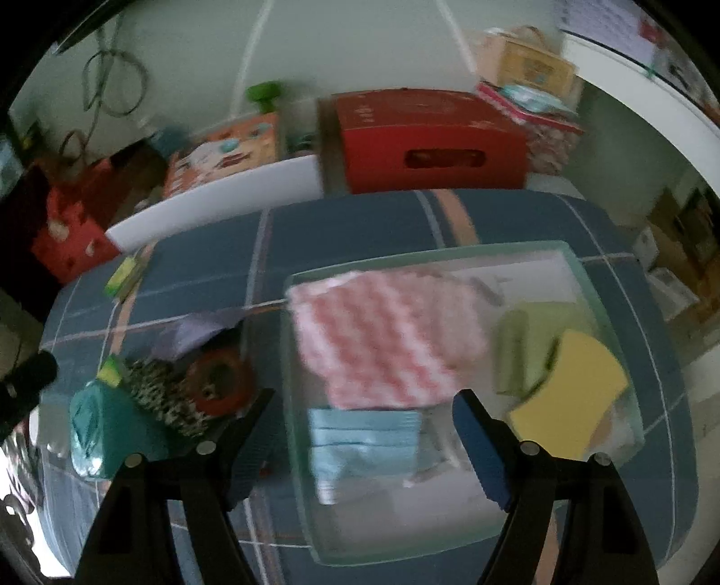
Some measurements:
depth from camera for point (268, 537)
[centimeters] Answer in a sentence. It's roughly 15.9 cm from the lens.
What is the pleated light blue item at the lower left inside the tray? A face mask
Find the real distance, not the image one, between point (353, 239) and the point seen at (342, 234). [centimeters] Tell me briefly. roughly 1.5 cm
Looking from the camera, how much further away is the point seen at (342, 234) than point (411, 254), in centimeters? Tell me briefly. 6.2 cm behind.
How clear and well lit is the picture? The picture is somewhat dim and soft, with blurred detail and dark corners.
how far away is point (315, 512) from the camera in this shot
[centimeters] Tell me briefly. About 16.8 cm.
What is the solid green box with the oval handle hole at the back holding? That box is red, not green, and its contents aren't visible.
